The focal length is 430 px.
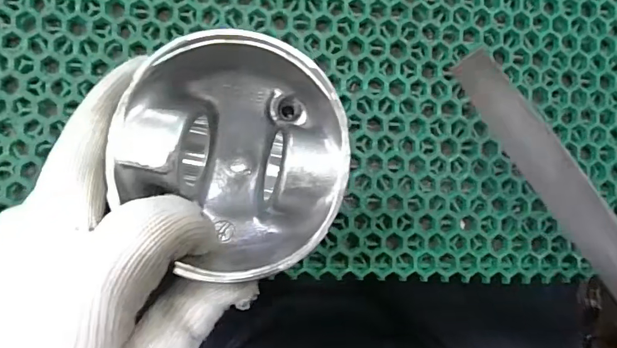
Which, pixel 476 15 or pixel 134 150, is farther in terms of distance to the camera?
pixel 476 15

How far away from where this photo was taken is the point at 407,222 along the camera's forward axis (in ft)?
0.77

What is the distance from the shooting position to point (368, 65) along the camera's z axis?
0.24m

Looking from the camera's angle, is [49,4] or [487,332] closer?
[49,4]

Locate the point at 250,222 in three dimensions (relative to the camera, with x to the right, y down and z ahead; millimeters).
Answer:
(-26, 21, 190)

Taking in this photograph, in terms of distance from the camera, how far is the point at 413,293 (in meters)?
0.40

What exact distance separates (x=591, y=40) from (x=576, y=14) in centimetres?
1.7

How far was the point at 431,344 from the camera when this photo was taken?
0.38m

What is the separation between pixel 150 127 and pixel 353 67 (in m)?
0.12

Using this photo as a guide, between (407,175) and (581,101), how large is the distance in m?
0.11

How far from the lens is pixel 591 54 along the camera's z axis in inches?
9.84

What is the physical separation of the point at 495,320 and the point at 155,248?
0.37 m

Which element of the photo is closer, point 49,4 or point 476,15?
point 49,4

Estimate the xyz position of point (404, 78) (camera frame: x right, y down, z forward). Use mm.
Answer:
(52, -52, 236)

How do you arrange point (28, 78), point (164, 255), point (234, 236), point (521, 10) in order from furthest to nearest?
point (521, 10), point (28, 78), point (234, 236), point (164, 255)

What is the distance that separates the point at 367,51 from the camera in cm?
23.4

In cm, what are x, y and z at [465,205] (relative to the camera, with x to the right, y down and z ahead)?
(8.7, 1.7, 23.9)

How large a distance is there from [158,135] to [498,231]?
18.5 centimetres

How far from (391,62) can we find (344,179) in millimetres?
103

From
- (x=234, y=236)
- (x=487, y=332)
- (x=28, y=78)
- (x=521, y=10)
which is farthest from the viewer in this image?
(x=487, y=332)

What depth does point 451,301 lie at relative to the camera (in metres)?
0.40

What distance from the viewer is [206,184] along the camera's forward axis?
0.629ft

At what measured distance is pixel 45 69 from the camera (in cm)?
21.6
